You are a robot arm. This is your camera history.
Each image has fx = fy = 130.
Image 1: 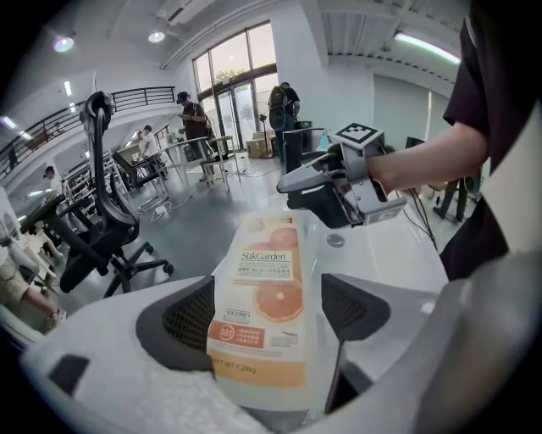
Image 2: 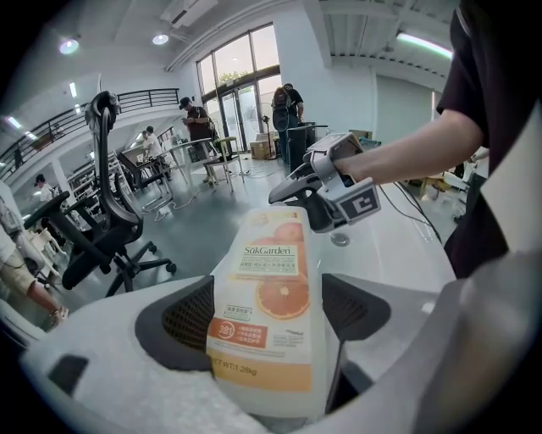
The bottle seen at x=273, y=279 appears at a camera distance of 0.10 m.
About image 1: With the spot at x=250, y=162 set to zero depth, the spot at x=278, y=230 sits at -2.86 m.
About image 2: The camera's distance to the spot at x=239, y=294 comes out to 0.09 m.
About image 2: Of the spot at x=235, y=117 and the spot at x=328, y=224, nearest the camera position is the spot at x=328, y=224.
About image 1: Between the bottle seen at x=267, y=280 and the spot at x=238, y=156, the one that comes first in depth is the bottle seen at x=267, y=280.
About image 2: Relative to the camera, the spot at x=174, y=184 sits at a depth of 2.57 m.
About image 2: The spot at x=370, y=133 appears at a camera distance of 2.41 m.
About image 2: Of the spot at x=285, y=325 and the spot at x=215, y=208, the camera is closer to the spot at x=285, y=325.
